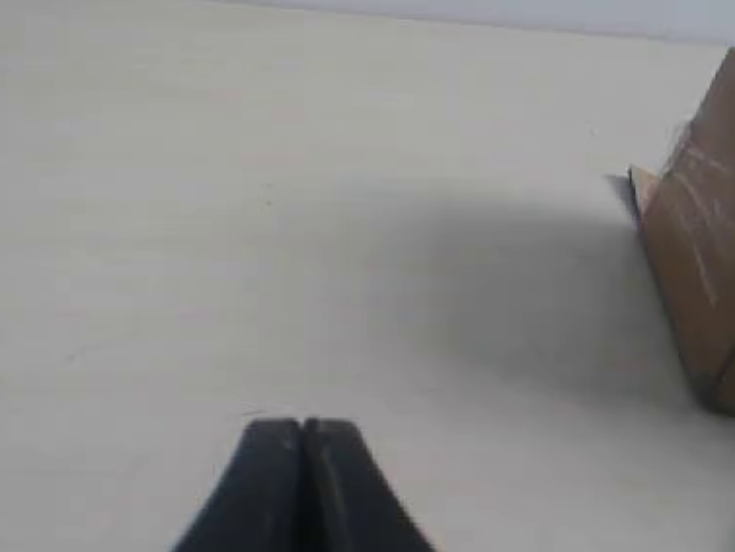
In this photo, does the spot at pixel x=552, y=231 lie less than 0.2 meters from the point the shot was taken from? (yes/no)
no

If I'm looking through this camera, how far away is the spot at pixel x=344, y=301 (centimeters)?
42.9 centimeters

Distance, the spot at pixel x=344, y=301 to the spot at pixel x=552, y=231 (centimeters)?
13.4 centimeters

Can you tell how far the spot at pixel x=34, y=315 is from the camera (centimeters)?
38.6 centimeters

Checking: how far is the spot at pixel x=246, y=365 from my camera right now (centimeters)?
38.5 centimeters

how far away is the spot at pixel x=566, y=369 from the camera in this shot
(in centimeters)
42.0 centimeters

